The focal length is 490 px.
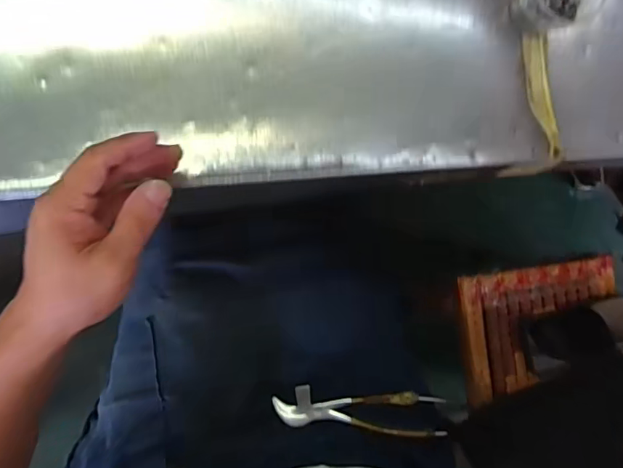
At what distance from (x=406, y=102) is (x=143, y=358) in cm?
39.4

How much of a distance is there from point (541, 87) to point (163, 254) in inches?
17.15

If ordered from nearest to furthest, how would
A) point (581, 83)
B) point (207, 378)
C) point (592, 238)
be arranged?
point (581, 83)
point (207, 378)
point (592, 238)

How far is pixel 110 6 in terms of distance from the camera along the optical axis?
1.251 ft

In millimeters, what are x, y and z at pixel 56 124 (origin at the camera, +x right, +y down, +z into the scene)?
(-198, -85, 379)

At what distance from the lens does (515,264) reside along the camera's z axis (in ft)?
4.024

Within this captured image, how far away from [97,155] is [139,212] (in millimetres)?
44

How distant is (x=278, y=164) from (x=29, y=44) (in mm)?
208

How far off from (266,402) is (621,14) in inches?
21.03

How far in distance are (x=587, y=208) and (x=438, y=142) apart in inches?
36.56

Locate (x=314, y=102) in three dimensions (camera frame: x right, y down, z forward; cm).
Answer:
(0.2, -10.9, 40.5)

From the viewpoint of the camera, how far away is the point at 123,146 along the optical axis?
1.048 ft

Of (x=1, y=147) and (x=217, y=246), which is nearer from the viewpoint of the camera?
(x=1, y=147)

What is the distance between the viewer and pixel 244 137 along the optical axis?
0.401 meters

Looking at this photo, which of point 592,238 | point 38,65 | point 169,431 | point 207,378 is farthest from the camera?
point 592,238

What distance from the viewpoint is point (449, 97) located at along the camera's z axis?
420 mm

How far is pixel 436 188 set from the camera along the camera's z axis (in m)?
1.260

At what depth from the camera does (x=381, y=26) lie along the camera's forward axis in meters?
0.405

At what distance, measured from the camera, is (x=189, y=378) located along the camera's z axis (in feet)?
1.835

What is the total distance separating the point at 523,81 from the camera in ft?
1.398

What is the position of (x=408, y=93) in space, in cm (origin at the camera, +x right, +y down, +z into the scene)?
(8.2, -11.9, 41.4)

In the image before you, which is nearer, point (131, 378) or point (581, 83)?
point (581, 83)

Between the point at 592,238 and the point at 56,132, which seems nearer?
the point at 56,132
